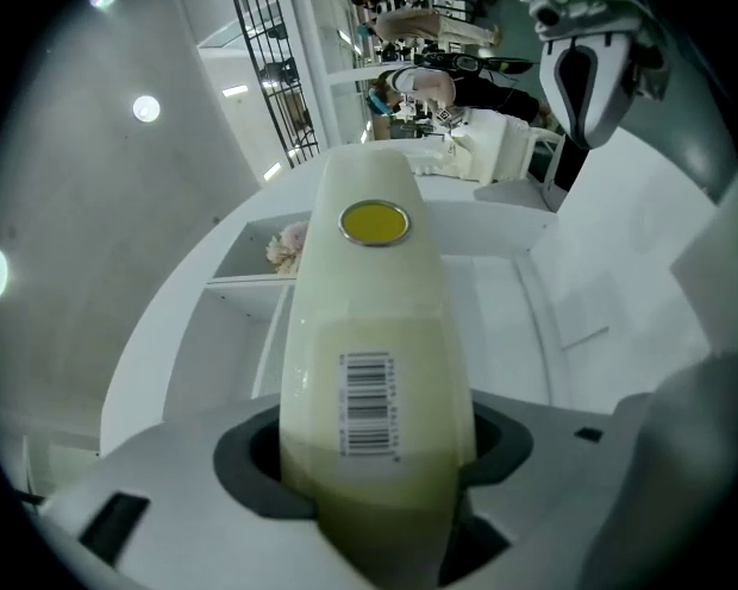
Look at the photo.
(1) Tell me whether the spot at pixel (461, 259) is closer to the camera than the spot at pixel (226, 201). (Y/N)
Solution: Y
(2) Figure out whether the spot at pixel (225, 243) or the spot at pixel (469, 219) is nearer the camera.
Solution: the spot at pixel (469, 219)
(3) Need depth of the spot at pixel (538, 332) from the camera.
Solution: approximately 18.3 in
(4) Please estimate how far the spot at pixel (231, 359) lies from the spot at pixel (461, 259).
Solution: approximately 35.6 in
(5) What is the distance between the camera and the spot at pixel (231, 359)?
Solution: approximately 19.4 in
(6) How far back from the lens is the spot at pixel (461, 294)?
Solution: approximately 22.6 in
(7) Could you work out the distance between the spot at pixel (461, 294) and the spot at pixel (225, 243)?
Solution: approximately 49.3 in
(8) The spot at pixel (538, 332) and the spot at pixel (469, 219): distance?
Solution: approximately 17.9 in
